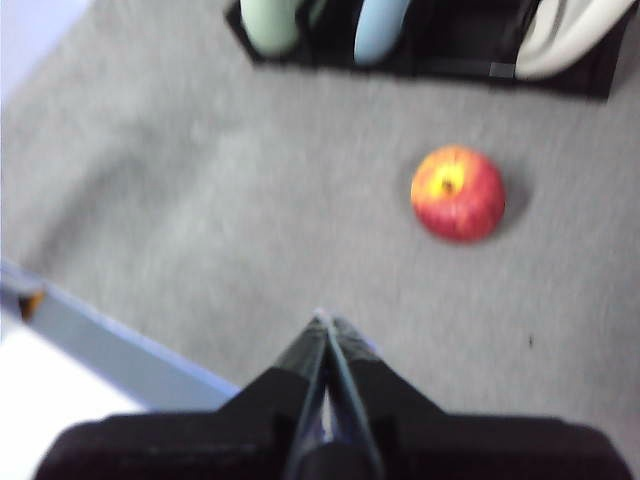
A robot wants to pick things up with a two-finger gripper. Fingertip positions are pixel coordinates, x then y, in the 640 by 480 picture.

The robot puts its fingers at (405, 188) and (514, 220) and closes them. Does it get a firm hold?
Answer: Yes

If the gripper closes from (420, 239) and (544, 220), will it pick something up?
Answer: No

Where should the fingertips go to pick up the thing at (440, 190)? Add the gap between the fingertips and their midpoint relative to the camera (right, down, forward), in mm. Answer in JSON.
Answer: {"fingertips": [[401, 213], [518, 191]], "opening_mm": 89, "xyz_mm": [102, -28, 354]}

